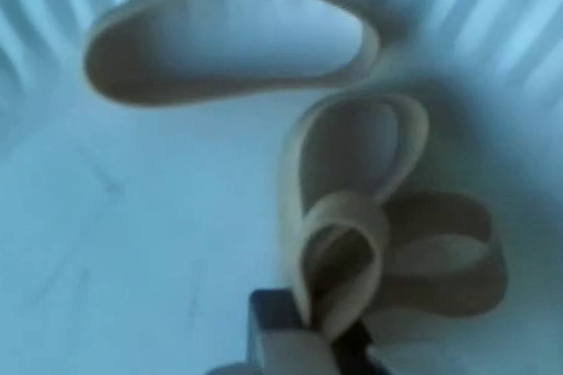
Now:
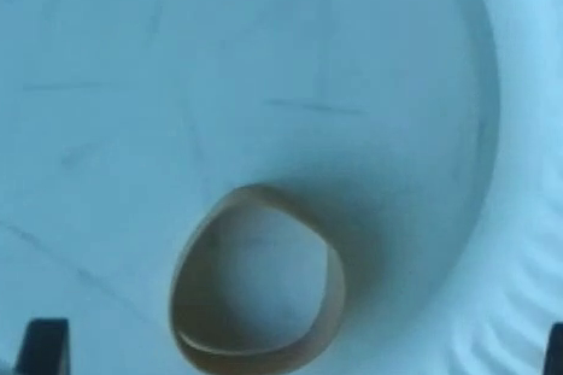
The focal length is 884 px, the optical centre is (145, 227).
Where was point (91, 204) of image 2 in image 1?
out of view
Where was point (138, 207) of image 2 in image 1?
out of view
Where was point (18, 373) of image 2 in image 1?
on the gripper
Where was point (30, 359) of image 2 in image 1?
on the gripper
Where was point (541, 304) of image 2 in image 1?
out of view
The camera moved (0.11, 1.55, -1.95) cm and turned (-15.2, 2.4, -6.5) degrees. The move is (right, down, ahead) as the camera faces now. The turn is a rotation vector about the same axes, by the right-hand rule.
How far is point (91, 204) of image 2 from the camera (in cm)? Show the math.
In image 1: out of view, so can't triangulate
Depth ≈ 20.7 cm
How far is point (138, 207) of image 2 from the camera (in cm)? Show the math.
In image 1: out of view, so can't triangulate
Depth ≈ 20.7 cm
